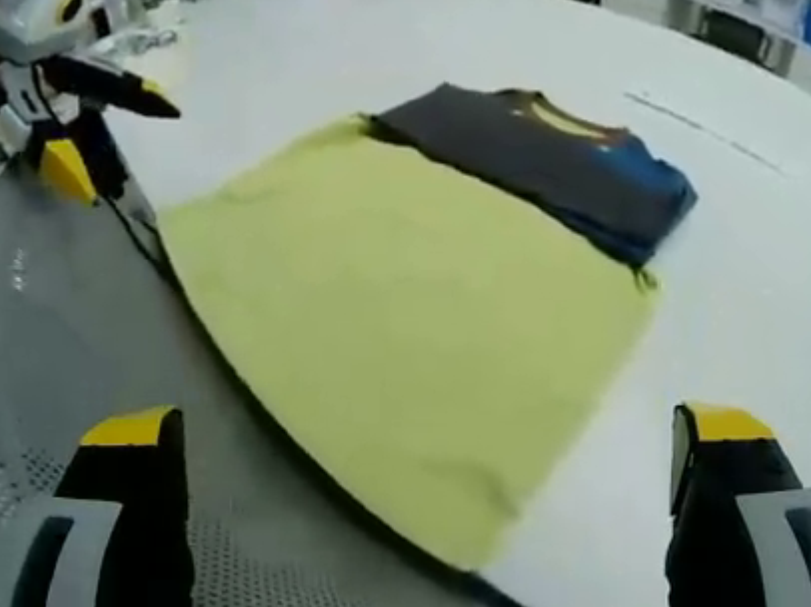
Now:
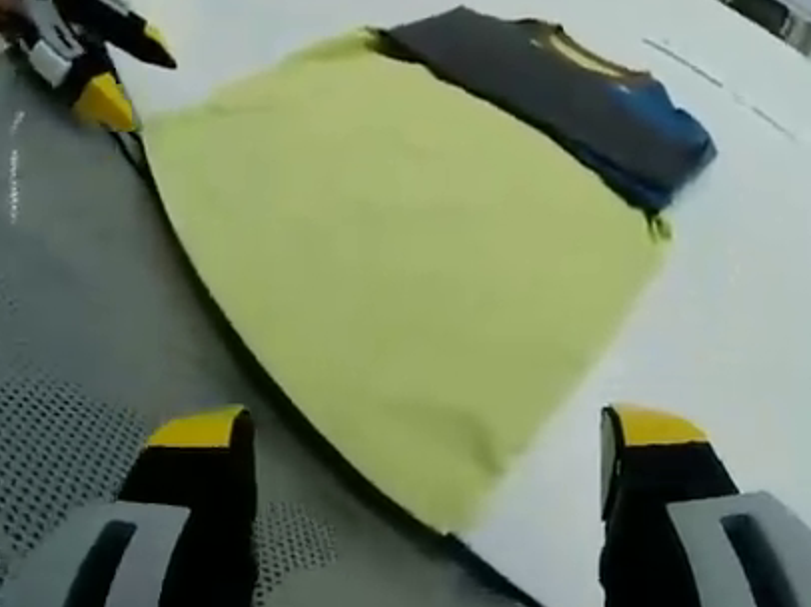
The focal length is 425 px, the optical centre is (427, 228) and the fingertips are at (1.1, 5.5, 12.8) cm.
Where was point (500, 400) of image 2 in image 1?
[509, 450]
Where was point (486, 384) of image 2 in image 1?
[496, 437]
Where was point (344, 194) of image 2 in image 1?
[352, 276]
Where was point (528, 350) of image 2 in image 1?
[532, 404]
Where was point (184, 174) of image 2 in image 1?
[201, 260]
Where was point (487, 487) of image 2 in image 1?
[504, 527]
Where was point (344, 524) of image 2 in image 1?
[369, 577]
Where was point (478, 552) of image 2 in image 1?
[499, 586]
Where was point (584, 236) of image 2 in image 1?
[575, 296]
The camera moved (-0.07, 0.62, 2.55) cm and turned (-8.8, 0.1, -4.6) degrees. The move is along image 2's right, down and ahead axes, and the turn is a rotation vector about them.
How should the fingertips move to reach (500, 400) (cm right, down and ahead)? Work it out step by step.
Match in image 1: (509, 450)
Lens distortion: too large to triangulate
Depth ~ 18.9 cm
Right of the camera ~ 3.5 cm
Down from the camera ~ 8.2 cm
From the fingertips = (right, down, depth) - fingertips = (3.5, 8.2, 18.9) - (1.1, 5.5, 12.8) = (2.4, 2.7, 6.1) cm
Between the fingers? no
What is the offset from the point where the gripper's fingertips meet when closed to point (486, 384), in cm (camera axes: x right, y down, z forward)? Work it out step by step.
Match in image 1: (496, 437)
Lens distortion: too large to triangulate
Depth ~ 19.4 cm
Right of the camera ~ 2.9 cm
Down from the camera ~ 7.5 cm
From the fingertips = (right, down, depth) - fingertips = (2.9, 7.5, 19.4) - (1.1, 5.5, 12.8) = (1.8, 2.0, 6.6) cm
Between the fingers? no
